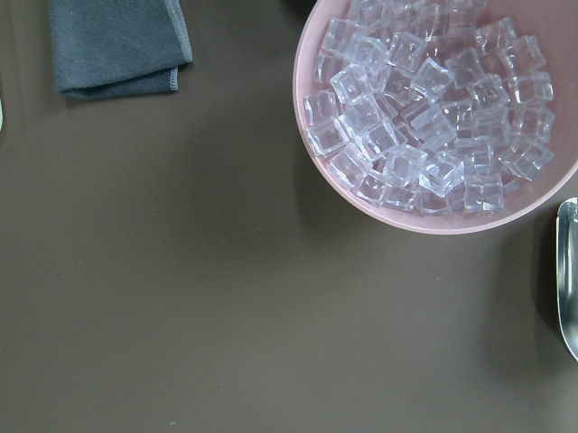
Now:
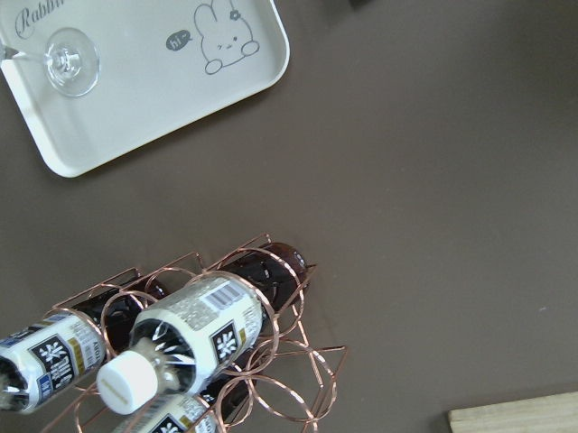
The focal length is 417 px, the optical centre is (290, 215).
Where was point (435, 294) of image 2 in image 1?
[120, 372]
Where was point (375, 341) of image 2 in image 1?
[59, 408]
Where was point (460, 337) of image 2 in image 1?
[135, 419]
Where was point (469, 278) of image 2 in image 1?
[151, 362]
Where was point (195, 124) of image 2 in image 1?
out of view
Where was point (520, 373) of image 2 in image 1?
out of view
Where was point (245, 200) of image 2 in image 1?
out of view
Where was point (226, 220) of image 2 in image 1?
out of view
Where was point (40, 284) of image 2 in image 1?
out of view
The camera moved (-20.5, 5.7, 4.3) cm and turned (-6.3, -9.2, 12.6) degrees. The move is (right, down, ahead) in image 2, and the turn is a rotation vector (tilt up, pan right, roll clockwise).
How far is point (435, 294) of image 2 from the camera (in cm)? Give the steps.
Match in image 1: (120, 372)
Lens distortion: small
With the camera's turn undone = (120, 372) rotated by (6.3, 9.2, -12.6) degrees = (228, 340)
Disparity in x = 228 - 435 = -207 px
Pixels from centre = 228 - 290 = -62 px
Depth = (focal length * move right - pixels from centre * move ahead) / disparity = (417 * (-20.5) - (-62) * 4.3) / (-207) = (-8548.5 - (-266.6)) / (-207) = -8281.9 / (-207) = 40.0 cm
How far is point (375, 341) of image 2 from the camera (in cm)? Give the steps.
Match in image 1: (59, 408)
Lens distortion: small
With the camera's turn undone = (59, 408) rotated by (6.3, 9.2, -12.6) degrees = (184, 379)
Disparity in x = 184 - 375 = -191 px
Pixels from centre = 184 - 290 = -106 px
Depth = (focal length * move right - pixels from centre * move ahead) / disparity = (417 * (-20.5) - (-106) * 4.3) / (-191) = (-8548.5 - (-455.8)) / (-191) = -8092.7 / (-191) = 42.4 cm
